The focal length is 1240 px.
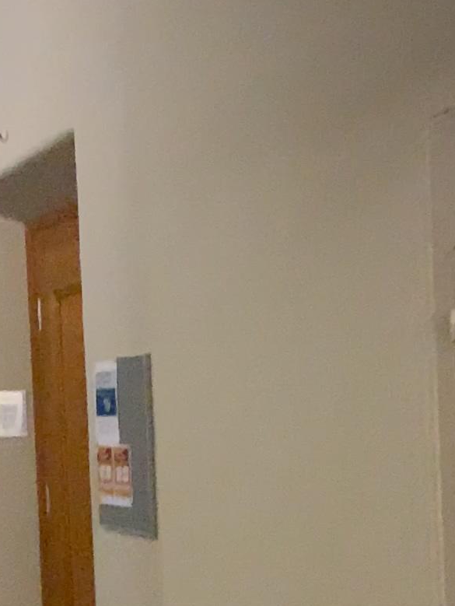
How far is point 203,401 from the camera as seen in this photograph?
3.42 meters

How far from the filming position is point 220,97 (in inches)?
132

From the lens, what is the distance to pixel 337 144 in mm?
2832

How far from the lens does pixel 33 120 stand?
505cm

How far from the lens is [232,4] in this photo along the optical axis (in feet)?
10.8

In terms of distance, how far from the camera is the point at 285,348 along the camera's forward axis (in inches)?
119

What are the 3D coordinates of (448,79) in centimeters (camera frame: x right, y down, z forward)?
(43, -44, 249)

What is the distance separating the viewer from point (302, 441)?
2.96 meters

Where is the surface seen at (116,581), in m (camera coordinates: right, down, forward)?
(-0.38, 0.94, 4.11)

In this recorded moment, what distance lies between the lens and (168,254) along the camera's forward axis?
3644 mm

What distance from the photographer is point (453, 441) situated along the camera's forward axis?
8.13ft
